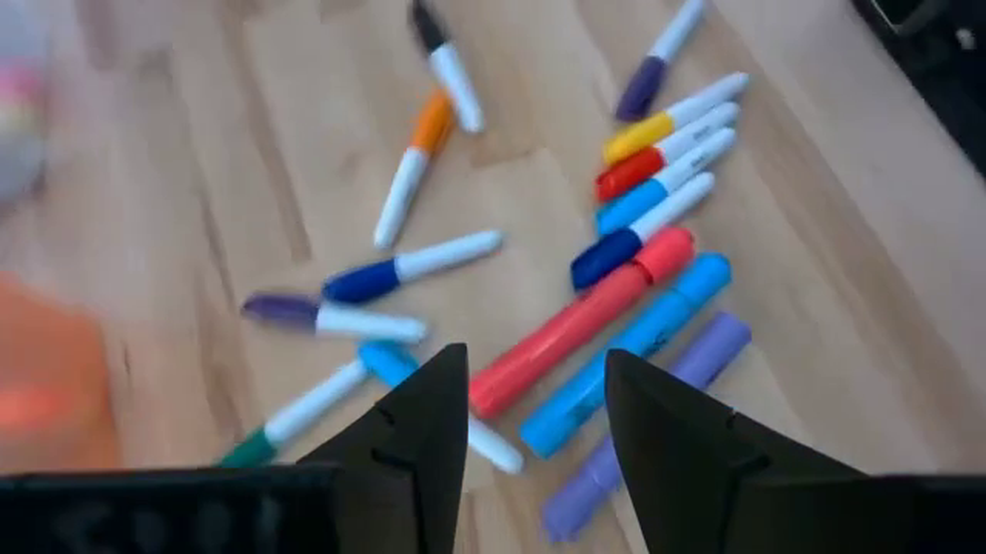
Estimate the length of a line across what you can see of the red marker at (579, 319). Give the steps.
Actual size ≈ 1.7 cm
Edges: (568, 306), (592, 336)
Apparent size = √((592 - 568)² + (336 - 306)²) = 38 px
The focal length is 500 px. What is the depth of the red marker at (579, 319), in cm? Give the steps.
Distance from the camera = focal length × actual size / apparent size = 500 × 1.7 / 38 = 22.4 cm
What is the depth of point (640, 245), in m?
0.234
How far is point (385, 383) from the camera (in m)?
0.230
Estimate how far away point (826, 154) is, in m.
0.253
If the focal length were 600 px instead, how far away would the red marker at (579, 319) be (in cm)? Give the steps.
Distance from the camera = focal length × actual size / apparent size = 600 × 1.7 / 38 = 26.8 cm
